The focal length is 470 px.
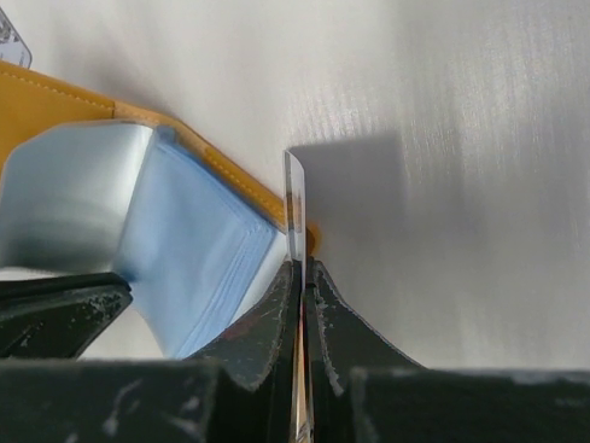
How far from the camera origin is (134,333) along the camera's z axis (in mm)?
265

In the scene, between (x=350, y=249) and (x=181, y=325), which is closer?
(x=350, y=249)

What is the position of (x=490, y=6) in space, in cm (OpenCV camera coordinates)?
(4.8, -5.2, 11.1)

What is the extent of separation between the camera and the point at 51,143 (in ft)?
0.597

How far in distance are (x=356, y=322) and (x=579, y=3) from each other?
3.37 inches

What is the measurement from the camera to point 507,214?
124mm

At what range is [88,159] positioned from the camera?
189mm

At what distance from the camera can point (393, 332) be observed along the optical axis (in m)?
0.158

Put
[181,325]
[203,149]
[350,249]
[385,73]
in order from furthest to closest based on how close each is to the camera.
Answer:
[181,325], [203,149], [350,249], [385,73]

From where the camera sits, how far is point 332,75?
5.61 inches

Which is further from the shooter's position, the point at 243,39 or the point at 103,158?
the point at 103,158

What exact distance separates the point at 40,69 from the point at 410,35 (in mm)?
200

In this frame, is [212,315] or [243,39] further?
[212,315]

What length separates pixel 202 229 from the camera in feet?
0.611

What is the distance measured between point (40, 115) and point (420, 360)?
0.170 metres

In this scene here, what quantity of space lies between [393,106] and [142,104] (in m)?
0.115

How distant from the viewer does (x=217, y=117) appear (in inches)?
6.96

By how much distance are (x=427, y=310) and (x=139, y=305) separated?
0.139m

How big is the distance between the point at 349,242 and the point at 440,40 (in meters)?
0.069

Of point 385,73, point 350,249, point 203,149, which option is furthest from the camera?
point 203,149

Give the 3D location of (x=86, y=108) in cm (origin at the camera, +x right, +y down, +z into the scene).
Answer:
(-8.2, -4.5, 18.7)

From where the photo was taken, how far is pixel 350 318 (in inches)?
3.84

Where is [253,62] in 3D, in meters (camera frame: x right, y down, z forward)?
(-0.014, -0.054, 0.159)
